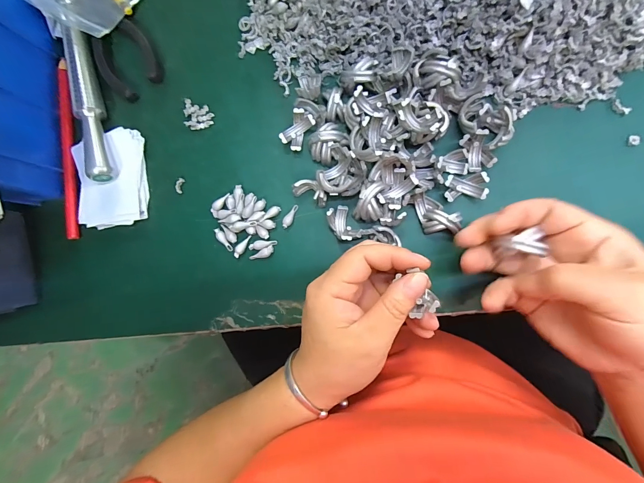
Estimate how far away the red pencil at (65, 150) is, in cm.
28.0
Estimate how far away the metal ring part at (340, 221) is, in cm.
24.7
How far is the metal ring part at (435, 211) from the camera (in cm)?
23.9
